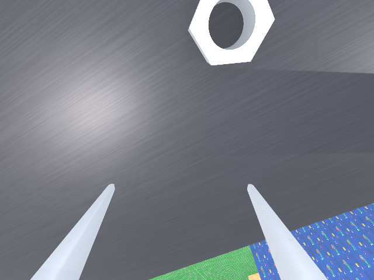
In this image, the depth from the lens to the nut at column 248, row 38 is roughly 10.0 cm.
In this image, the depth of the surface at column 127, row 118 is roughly 14.0 cm.
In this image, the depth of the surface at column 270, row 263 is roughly 118.5 cm.
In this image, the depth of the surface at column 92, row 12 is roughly 10.8 cm.
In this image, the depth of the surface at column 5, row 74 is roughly 12.2 cm.
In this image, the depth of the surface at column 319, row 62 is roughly 12.5 cm.
